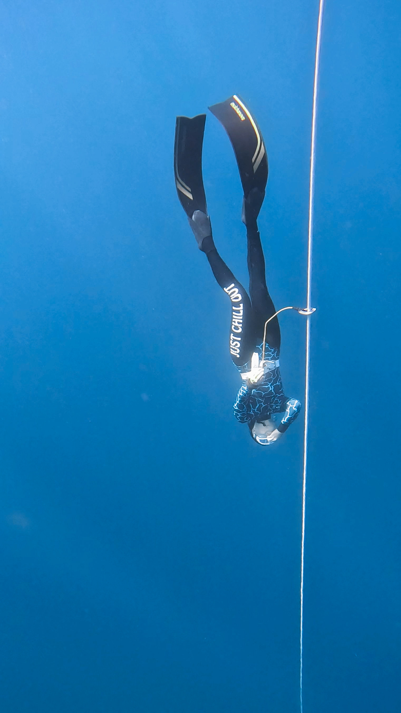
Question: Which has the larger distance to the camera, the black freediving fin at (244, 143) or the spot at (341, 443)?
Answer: The spot at (341, 443)

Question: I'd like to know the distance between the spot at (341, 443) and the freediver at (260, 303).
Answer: 4.8 feet

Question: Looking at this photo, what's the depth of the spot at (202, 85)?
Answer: 9.4 feet

